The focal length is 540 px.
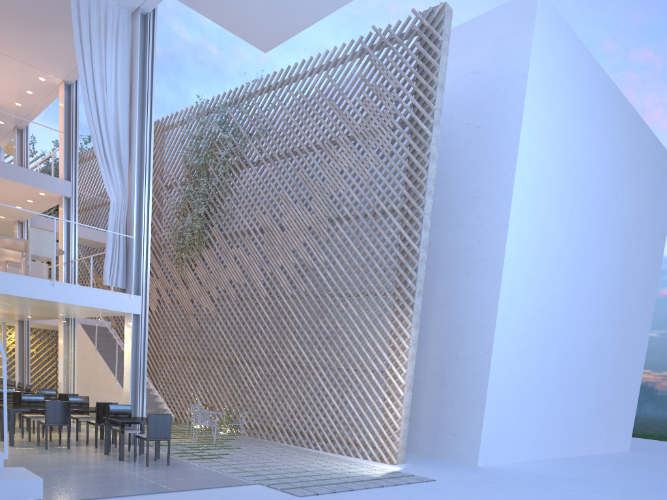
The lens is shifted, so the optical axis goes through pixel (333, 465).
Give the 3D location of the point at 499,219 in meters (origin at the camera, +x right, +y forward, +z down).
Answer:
(1.70, 5.48, -2.52)

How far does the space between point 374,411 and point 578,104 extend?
13.8 feet

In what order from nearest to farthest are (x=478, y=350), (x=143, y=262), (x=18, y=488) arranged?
(x=18, y=488), (x=143, y=262), (x=478, y=350)

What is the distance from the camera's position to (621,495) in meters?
4.73

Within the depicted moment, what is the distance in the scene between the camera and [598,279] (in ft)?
23.5

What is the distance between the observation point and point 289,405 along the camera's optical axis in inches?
244

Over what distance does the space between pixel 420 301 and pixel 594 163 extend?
333 cm

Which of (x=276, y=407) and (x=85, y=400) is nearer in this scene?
(x=85, y=400)

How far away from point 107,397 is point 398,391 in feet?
14.9

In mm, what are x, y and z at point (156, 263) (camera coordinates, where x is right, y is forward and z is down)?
(-2526, 7655, -2887)

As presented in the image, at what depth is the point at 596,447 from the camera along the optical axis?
816cm

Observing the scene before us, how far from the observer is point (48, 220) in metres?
7.70

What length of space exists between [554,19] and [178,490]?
5.93m

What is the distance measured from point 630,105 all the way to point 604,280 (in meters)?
2.17

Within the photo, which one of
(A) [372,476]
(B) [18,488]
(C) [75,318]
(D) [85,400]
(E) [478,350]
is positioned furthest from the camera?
(C) [75,318]

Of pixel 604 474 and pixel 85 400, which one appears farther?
pixel 604 474

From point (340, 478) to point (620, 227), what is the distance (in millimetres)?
5973

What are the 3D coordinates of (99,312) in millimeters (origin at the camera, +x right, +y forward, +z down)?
(-2249, 5162, -1470)

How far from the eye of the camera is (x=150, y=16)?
15.0 ft

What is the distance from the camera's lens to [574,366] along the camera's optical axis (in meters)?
7.10

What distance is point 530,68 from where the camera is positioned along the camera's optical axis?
17.1 feet

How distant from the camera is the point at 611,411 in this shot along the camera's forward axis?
27.4 ft
